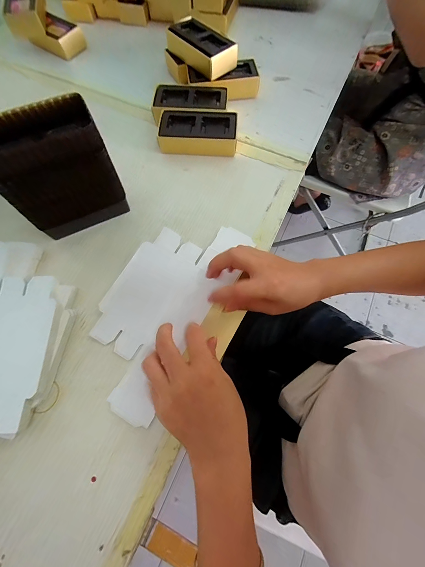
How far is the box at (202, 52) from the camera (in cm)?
40.0
